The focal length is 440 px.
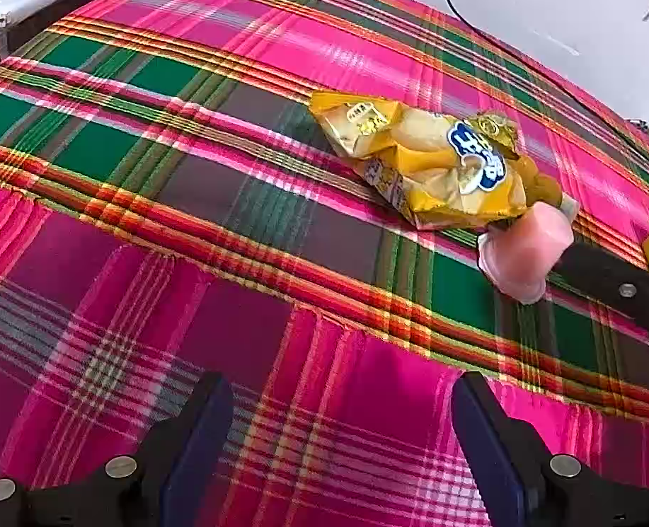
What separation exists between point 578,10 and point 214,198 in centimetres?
70.8

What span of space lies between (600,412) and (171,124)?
0.889ft

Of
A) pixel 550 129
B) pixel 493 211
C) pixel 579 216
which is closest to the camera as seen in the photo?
pixel 493 211

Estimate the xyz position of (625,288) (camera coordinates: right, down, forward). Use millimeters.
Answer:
(111, 9, 133)

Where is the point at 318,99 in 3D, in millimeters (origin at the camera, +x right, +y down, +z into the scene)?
(-3, -75, 190)

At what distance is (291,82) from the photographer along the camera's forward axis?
0.874 ft

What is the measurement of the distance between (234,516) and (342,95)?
7.11 inches

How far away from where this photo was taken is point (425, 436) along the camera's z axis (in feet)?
0.506

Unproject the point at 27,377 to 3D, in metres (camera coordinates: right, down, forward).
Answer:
(-0.104, 0.039, 0.123)

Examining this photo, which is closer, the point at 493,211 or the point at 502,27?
the point at 493,211

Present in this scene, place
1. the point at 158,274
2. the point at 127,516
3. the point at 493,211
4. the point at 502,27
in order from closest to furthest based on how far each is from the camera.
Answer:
the point at 127,516, the point at 158,274, the point at 493,211, the point at 502,27

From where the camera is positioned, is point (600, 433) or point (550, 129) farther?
point (550, 129)

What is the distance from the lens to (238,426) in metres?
0.138

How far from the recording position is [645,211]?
342 mm

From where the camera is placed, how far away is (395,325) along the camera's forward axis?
7.07 inches

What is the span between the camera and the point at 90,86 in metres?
0.214

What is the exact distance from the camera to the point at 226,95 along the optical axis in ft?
0.788

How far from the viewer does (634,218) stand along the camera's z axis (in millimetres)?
320

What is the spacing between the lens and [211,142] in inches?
8.38

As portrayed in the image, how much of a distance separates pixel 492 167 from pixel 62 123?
0.219 m

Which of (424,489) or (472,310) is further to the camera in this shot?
(472,310)

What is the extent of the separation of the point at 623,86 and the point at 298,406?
0.811 metres

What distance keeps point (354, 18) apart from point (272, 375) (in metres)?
0.359
